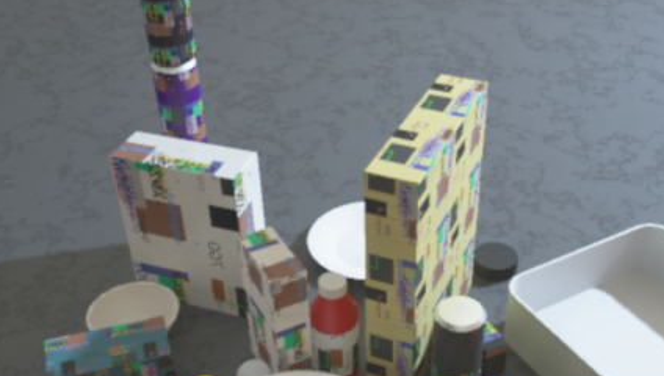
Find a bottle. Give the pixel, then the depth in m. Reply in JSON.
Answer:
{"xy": [334, 328], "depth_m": 0.894}

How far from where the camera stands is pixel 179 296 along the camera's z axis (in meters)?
1.070

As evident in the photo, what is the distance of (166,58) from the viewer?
3.259 feet

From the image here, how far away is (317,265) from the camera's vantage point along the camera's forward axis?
1.129 m

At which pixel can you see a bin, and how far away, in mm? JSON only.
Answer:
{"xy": [647, 336], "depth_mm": 990}

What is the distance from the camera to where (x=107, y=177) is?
133.0cm

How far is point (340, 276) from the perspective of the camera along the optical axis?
0.898 meters

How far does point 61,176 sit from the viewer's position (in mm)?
1338

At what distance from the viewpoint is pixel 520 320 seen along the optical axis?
0.951 metres

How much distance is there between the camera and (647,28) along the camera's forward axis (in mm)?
1737

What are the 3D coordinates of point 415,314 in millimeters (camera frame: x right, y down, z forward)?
(86, 130, 856)
